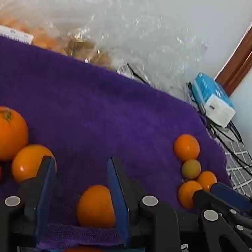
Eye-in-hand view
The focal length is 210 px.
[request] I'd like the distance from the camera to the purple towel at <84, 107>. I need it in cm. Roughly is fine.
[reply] The camera is 24 cm from the purple towel at <84, 107>.
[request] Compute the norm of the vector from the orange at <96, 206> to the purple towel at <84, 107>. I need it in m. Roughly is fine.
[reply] That's roughly 0.13 m.
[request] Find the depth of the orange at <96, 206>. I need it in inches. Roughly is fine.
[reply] Close to 5 in.
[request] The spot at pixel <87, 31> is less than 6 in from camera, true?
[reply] no
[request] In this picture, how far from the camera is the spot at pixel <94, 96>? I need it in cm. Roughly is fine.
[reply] Maybe 27 cm.
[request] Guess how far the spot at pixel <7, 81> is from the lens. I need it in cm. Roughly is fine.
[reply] The spot at pixel <7, 81> sits about 19 cm away.
